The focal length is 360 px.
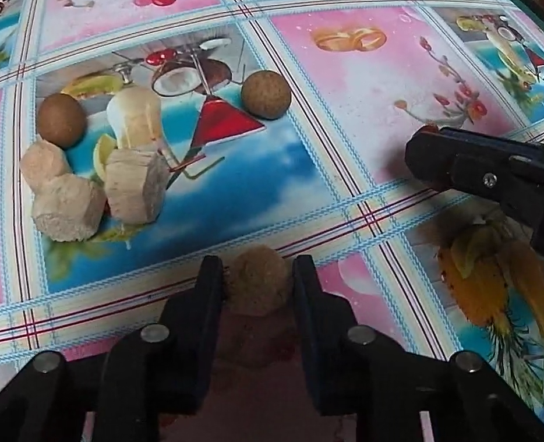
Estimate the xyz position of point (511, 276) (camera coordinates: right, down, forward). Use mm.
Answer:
(114, 30, 143)

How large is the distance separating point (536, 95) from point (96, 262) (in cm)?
30.4

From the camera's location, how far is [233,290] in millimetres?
116

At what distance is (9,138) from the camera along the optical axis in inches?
5.60

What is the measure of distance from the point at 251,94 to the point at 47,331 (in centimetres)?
13.0

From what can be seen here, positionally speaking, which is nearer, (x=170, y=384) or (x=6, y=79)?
(x=170, y=384)

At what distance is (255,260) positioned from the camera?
0.383 ft

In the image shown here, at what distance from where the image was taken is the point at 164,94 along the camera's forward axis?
0.163 meters

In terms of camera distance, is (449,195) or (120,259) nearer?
(120,259)

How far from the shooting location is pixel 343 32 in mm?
199

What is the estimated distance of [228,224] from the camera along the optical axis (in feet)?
0.459

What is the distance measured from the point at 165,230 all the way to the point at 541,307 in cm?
18.0

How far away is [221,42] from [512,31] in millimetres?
278

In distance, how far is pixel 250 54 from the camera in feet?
0.593

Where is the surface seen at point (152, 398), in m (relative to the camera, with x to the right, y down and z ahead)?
(-0.024, 0.037, 0.065)

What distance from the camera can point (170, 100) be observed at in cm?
16.2

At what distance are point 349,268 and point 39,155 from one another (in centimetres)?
13.5

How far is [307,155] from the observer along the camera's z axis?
0.157 meters

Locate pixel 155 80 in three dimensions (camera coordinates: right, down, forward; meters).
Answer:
(-0.060, -0.071, 0.166)

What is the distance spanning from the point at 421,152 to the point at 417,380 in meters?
0.088

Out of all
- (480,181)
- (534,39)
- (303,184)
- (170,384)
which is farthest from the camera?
(534,39)

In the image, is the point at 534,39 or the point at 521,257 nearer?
the point at 521,257

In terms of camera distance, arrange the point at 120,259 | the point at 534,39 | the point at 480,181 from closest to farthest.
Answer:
the point at 480,181
the point at 120,259
the point at 534,39
